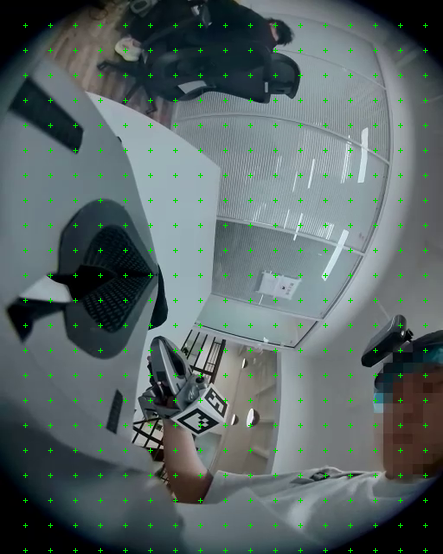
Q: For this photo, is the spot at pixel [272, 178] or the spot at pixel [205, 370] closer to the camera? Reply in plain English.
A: The spot at pixel [272, 178] is nearer.
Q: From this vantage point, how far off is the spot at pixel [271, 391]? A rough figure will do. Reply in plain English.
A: 8 feet.
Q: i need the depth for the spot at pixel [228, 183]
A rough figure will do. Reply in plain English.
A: Estimated at 4 feet.
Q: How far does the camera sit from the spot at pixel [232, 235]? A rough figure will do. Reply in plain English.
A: Approximately 4 feet.
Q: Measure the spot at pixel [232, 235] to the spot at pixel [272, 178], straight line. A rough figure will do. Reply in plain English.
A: 2 feet or so.
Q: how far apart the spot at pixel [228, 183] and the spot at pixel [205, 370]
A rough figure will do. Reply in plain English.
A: Straight line: 10 feet.
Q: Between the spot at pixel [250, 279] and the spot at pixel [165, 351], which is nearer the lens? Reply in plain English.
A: Looks like the spot at pixel [165, 351].
